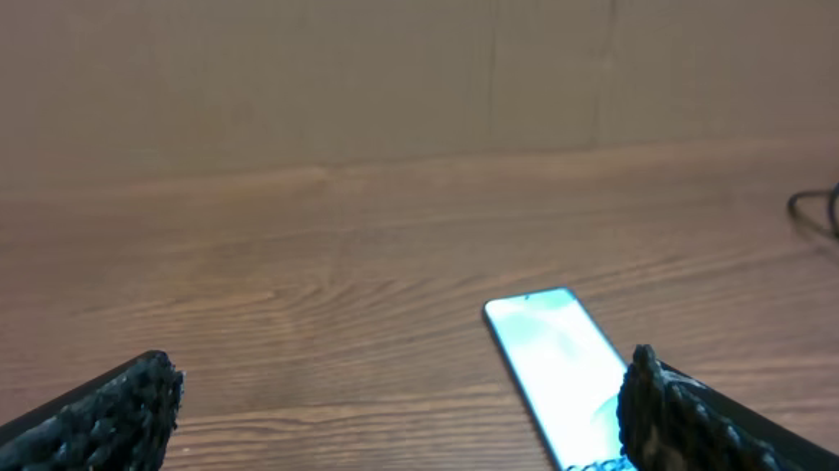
Tell me if the phone is further right than the fingers. Return a boolean.
Answer:
true
I'd like the distance from the camera to the phone. Report lengths in metres. Reply in plain English.
Answer:
0.319 m.
